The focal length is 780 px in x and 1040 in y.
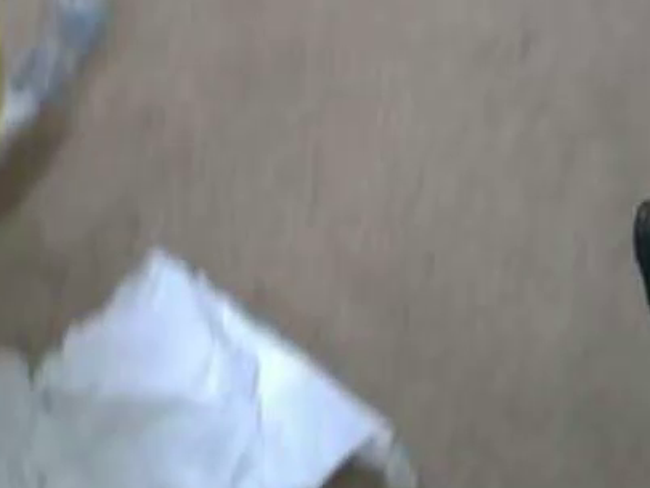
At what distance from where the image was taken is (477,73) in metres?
0.304

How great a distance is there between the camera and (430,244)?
291mm

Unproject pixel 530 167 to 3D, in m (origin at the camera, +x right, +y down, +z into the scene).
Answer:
(0.073, -0.021, 0.293)

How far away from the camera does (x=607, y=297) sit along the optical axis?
28.0cm

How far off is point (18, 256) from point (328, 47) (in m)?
0.135

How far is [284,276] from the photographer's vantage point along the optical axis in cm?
29.2

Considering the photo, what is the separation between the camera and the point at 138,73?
1.017 ft

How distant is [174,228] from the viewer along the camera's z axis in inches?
11.69

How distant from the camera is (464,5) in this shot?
0.309 meters

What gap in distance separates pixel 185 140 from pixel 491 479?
14.6 cm

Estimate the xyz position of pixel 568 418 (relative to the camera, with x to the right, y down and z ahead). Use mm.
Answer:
(80, 44, 270)

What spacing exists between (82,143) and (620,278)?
20.2cm

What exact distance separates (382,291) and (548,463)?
7.0 centimetres

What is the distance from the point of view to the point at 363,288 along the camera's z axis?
28.9 centimetres

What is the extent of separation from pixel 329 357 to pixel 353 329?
1.1 centimetres

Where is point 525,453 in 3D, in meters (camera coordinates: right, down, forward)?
(0.066, 0.052, 0.269)

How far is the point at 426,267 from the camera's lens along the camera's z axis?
289mm

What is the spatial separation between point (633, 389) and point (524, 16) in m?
0.110
